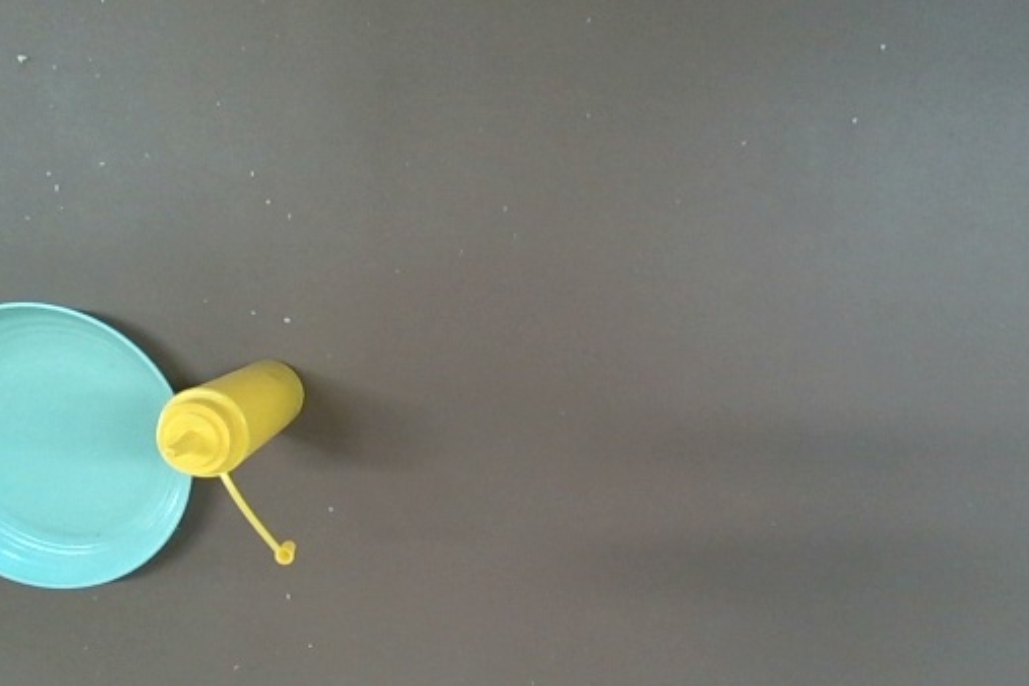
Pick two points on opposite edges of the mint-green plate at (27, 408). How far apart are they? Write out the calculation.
True span ≈ 19.9 cm
Edges: (9, 304), (68, 588)
Apparent span = √((68 − 9)² + (588 − 304)²) = 290 px
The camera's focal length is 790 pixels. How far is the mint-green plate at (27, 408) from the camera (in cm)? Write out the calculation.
Depth = focal length × true span ÷ apparent span = 790 × 19.9 ÷ 290 = 54.2 cm
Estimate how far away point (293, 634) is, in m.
0.59
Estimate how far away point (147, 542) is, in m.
0.55
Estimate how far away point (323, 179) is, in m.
0.51
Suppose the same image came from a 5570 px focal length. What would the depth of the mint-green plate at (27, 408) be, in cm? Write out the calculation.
Depth = focal length × true span ÷ apparent span = 5570 × 19.9 ÷ 290 = 382.2 cm
